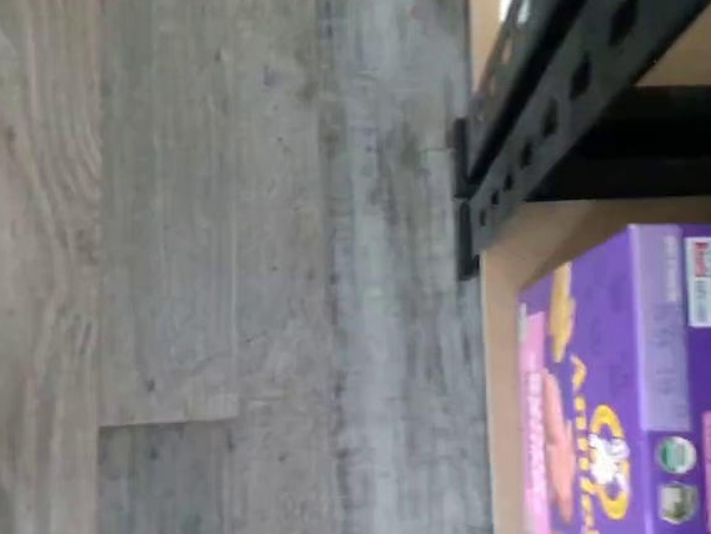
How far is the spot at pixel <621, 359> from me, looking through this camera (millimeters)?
About 218 mm.
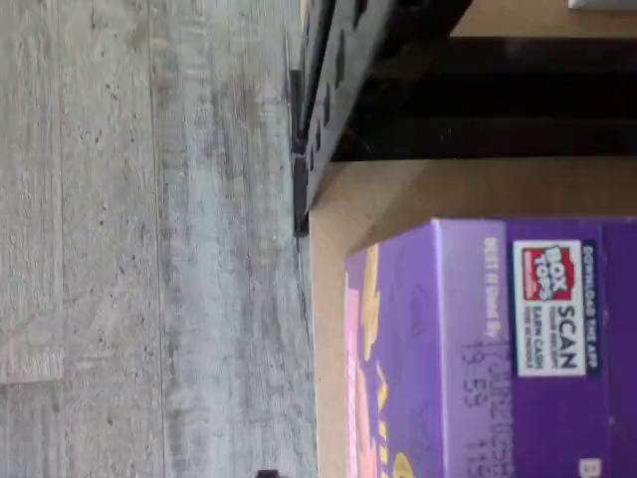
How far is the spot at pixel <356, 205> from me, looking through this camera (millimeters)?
About 314 mm.
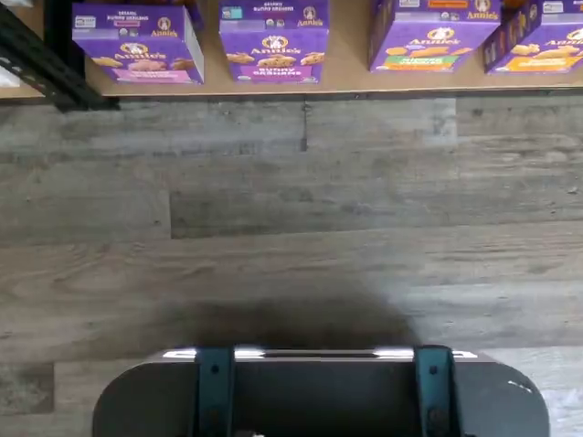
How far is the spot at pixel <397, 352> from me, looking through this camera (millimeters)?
About 643 mm.
